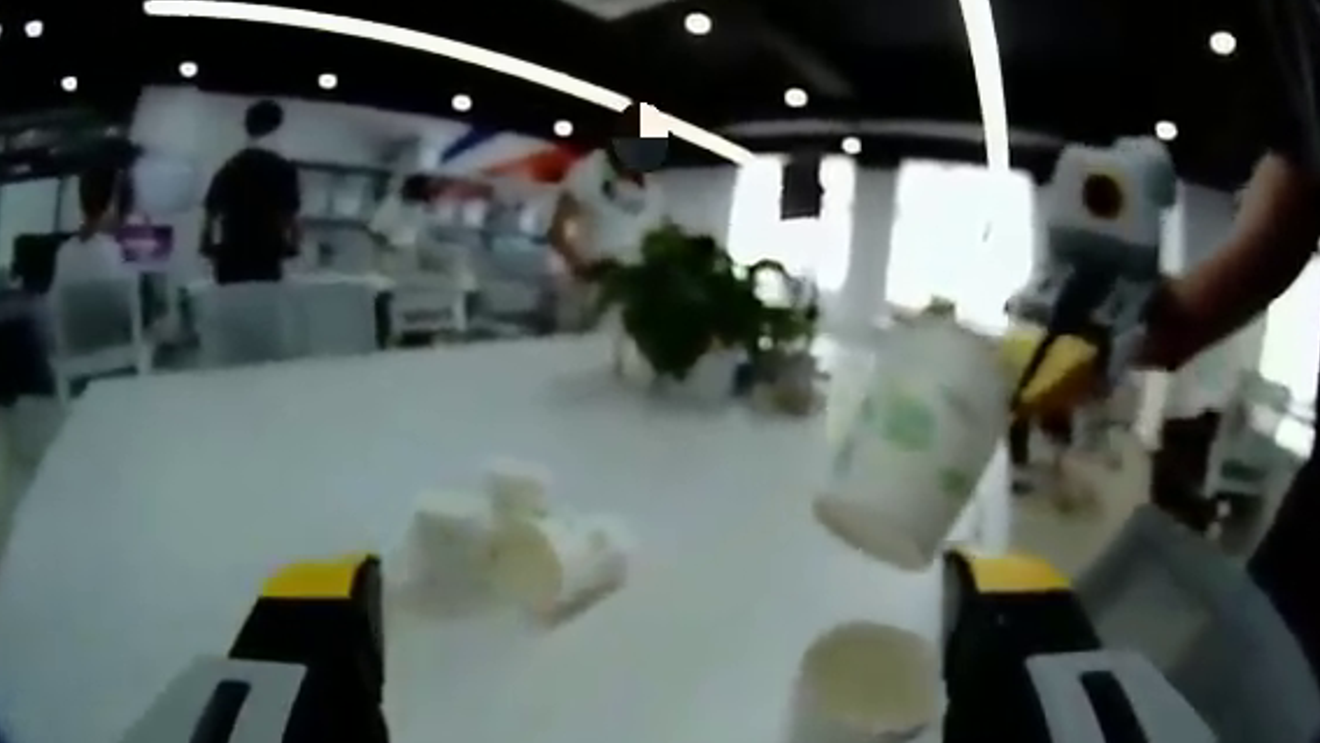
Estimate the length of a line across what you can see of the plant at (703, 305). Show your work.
Physical span ≈ 23.2 cm
Opposite edges: (645, 355), (745, 269)
Span in the image = √((745 - 645)² + (355 - 269)²) = 132 px
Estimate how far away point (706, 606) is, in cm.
33.8
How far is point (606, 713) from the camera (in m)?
0.228
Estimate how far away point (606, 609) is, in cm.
32.7
